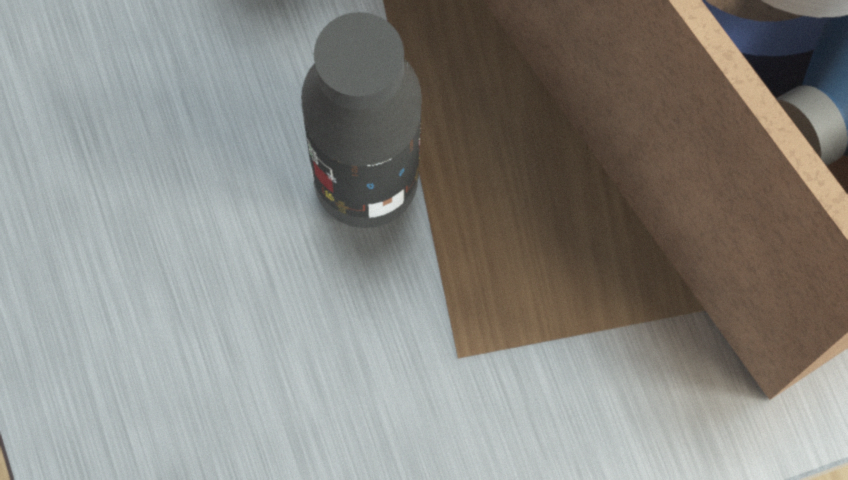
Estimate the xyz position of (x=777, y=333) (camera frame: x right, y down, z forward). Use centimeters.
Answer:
(12.8, 3.4, 62.0)

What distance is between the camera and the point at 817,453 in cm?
66.9

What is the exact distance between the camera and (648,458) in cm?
66.8

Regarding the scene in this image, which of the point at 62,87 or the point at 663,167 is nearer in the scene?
the point at 663,167

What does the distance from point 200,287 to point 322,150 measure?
10.1 cm

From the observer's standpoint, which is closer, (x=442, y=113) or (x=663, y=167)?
(x=663, y=167)

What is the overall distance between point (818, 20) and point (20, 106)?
1.057 ft

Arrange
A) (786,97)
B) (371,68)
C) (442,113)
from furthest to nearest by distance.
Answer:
(442,113) > (786,97) > (371,68)

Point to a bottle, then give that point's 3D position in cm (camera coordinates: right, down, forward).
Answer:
[362, 121], at (-2.1, -4.1, 58.6)

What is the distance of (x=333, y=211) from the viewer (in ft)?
2.242

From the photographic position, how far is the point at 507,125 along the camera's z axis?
70.2cm

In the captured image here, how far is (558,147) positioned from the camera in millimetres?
700

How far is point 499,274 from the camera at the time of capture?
0.685m

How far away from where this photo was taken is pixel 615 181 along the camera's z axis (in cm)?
69.4

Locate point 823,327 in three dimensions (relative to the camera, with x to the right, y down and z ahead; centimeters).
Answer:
(13.4, 2.9, 57.4)

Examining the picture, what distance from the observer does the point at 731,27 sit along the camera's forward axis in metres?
0.661

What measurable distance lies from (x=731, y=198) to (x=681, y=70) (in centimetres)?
5.3

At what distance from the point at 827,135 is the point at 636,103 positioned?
0.068 metres
